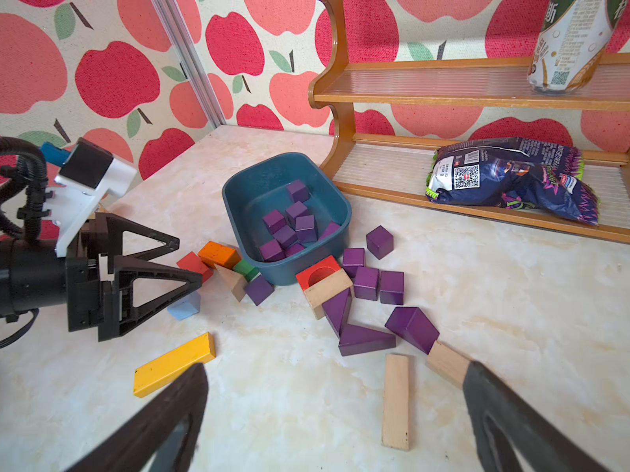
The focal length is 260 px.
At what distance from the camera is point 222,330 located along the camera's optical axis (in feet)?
1.217

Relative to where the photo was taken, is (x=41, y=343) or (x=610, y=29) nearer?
(x=610, y=29)

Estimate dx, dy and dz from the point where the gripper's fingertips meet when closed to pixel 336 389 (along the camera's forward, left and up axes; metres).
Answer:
(0.194, -0.018, -0.107)

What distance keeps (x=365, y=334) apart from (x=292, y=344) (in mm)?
97

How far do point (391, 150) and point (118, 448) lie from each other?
1.960ft

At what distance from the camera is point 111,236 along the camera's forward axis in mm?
268

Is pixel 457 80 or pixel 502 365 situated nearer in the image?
pixel 502 365

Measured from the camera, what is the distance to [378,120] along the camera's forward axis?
2.047 ft

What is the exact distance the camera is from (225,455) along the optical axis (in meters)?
0.276

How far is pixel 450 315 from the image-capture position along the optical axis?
0.313 m

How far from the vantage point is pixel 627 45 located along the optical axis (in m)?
0.339

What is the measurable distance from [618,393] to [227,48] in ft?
2.955

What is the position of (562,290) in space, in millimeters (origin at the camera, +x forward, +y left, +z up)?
(300, -299, -62)

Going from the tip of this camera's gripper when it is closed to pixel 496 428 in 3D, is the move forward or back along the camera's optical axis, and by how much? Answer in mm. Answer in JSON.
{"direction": "back", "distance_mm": 17}

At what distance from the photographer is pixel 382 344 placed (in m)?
0.294

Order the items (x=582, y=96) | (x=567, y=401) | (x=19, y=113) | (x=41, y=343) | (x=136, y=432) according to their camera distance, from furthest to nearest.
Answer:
(x=19, y=113) > (x=41, y=343) > (x=582, y=96) > (x=567, y=401) > (x=136, y=432)

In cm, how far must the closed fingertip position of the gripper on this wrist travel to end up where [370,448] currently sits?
21.2

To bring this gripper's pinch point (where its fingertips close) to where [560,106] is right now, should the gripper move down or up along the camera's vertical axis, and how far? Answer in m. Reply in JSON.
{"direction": "up", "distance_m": 0.186}

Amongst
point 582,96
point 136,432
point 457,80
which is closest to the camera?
point 136,432

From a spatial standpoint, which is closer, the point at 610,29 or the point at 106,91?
the point at 610,29

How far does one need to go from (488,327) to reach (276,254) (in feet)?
0.940

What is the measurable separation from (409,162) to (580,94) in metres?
0.275

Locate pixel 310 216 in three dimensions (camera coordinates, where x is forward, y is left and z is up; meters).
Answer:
(0.439, 0.005, 0.031)

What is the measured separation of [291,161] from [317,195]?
83mm

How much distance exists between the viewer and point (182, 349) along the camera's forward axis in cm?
34.9

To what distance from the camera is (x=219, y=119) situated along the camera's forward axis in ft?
2.825

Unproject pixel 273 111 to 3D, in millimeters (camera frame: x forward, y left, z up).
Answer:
(743, 112, 326)
